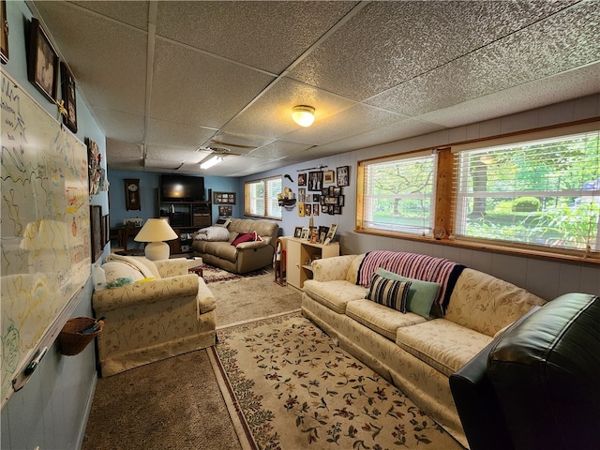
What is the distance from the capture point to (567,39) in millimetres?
1185

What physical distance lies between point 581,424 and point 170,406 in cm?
210

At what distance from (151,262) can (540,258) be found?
151 inches

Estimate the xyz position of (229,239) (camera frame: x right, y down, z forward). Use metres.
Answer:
(-1.76, 0.36, 6.35)

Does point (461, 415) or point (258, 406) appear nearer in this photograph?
point (461, 415)

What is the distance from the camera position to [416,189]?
116 inches

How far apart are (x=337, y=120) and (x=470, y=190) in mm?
1453

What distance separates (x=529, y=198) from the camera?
209 cm

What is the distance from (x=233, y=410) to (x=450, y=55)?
2.50 metres

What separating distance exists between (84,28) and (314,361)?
264cm

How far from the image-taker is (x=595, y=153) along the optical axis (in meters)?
1.77

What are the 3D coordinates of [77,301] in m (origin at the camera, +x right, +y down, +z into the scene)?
(-1.23, 0.42, 1.41)

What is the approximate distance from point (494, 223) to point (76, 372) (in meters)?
3.29

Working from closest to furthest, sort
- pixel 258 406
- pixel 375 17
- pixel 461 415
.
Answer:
1. pixel 461 415
2. pixel 375 17
3. pixel 258 406

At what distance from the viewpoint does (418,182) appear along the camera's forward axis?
9.63 ft

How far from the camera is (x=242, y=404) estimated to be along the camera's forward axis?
1.80 metres

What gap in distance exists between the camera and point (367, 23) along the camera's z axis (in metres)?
1.10

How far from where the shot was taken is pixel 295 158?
171 inches

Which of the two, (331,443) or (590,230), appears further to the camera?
(590,230)

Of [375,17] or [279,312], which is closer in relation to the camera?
[375,17]

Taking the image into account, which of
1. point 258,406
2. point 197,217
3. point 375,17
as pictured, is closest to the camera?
point 375,17

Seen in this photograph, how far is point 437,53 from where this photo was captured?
4.28 ft

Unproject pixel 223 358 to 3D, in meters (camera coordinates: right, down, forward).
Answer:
(-0.69, 1.21, 2.31)
